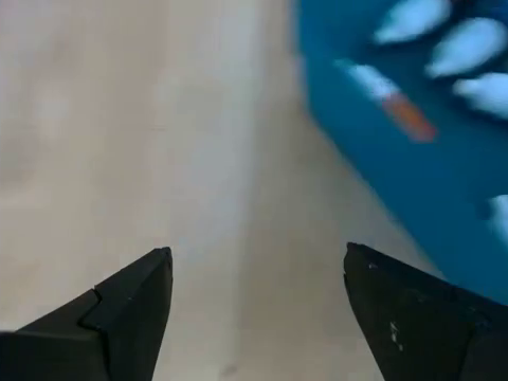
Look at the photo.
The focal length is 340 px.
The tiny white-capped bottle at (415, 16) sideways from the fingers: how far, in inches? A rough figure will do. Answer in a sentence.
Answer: Seen from the wrist camera, the tiny white-capped bottle at (415, 16) is offset from the fingertips by 3 in to the right.
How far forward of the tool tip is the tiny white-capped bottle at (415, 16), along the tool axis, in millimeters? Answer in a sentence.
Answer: Measured along the approach axis, the fingertips are short of the tiny white-capped bottle at (415, 16) by 64 mm.
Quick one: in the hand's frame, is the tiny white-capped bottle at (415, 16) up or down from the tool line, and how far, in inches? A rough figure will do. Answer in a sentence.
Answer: For the arm to point straight at the tiny white-capped bottle at (415, 16), its up/down shift in the tool frame is 3 in up.
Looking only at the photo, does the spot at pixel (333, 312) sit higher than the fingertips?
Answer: No.
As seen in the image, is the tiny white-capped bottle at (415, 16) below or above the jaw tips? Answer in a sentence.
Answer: In the image, the tiny white-capped bottle at (415, 16) is above the jaw tips.
